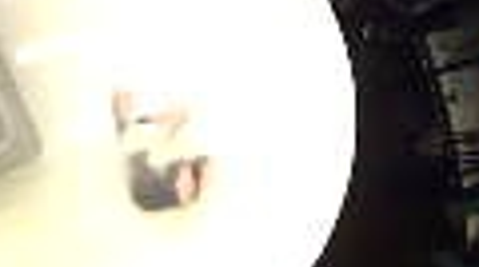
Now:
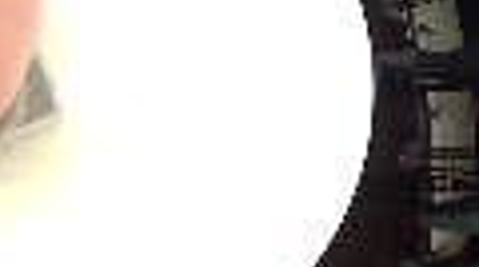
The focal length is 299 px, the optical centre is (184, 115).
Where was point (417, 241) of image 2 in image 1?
[447, 231]
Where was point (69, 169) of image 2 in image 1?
[53, 190]
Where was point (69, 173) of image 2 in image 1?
[53, 193]
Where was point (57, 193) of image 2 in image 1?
[44, 212]
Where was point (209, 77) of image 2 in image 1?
[174, 94]
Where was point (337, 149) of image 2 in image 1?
[320, 146]
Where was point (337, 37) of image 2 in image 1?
[305, 37]
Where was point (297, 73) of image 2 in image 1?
[265, 78]
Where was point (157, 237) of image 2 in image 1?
[140, 247]
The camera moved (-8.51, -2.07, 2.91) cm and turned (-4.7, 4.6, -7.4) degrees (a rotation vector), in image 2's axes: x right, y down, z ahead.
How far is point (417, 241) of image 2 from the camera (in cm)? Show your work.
Same point in image 1: (447, 231)
Lens distortion: too large to triangulate
Depth by eye ≈ 187.7 cm
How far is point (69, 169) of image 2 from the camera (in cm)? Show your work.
Same point in image 1: (53, 190)
Lens distortion: too large to triangulate
Depth by eye ≈ 36.5 cm
